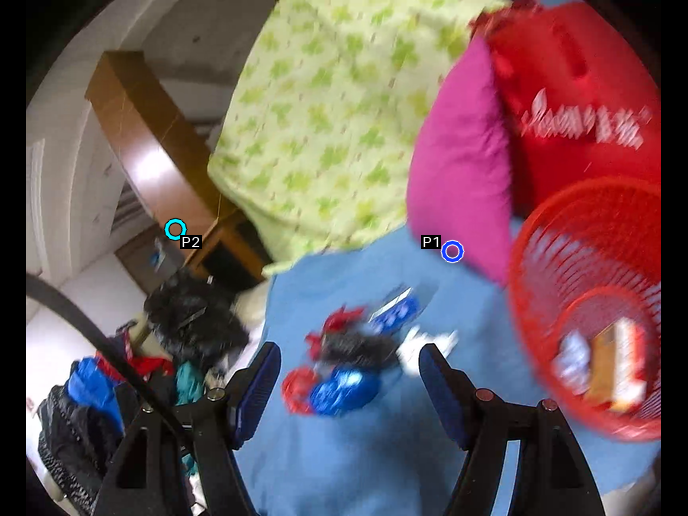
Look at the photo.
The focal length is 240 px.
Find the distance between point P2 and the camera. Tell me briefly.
Around 110.9 centimetres.

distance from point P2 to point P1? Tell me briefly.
Straight line: 138.7 centimetres.

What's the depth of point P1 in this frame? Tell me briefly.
Close to 38.4 centimetres.

